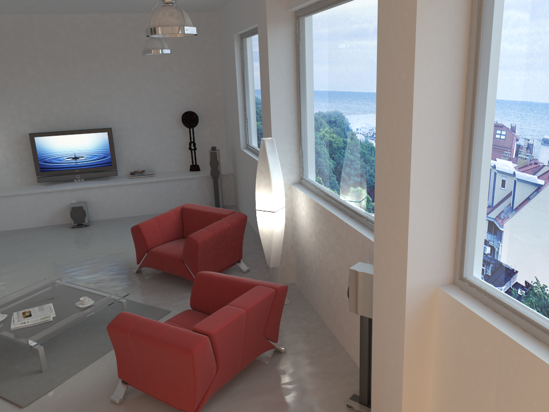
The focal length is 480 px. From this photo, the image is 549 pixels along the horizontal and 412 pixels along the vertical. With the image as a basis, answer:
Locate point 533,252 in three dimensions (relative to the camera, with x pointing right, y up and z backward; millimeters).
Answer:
(1179, -214, -2168)

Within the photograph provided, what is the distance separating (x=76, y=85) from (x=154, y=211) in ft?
8.49

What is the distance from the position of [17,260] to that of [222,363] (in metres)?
4.63

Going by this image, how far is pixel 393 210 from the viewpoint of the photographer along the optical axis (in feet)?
8.88

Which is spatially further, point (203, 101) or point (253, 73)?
point (203, 101)

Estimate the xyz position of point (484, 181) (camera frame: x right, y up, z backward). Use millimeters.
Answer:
(1073, 127, -2431)

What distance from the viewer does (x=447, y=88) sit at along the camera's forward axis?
2.42m

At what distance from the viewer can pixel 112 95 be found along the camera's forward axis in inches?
338

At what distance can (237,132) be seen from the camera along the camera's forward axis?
8028mm

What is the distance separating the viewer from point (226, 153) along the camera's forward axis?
941cm

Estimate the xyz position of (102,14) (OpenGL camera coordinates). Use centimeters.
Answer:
(-297, 331, -822)

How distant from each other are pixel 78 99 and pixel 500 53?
25.6 feet

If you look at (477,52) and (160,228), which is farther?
(160,228)

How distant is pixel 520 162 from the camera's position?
2.18 m

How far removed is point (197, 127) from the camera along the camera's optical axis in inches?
359

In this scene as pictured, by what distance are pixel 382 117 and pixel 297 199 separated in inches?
98.5

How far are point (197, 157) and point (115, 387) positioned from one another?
19.4 feet

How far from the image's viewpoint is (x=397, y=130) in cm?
257

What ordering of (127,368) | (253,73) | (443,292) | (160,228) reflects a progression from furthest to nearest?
(253,73)
(160,228)
(127,368)
(443,292)

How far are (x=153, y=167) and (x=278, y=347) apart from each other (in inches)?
228

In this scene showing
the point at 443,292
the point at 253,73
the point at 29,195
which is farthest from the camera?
the point at 29,195

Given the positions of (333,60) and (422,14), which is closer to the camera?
(422,14)

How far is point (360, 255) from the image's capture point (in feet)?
12.2
